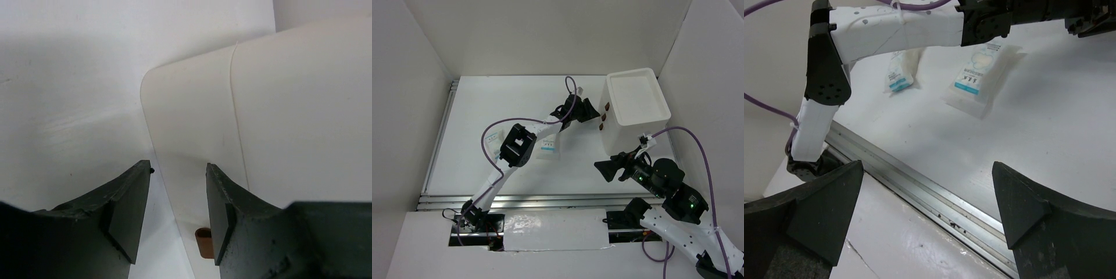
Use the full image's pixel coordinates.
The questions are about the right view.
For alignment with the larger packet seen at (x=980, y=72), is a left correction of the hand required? nope
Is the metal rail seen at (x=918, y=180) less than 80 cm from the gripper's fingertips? yep
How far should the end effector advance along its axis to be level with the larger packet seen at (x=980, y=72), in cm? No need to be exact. 31 cm
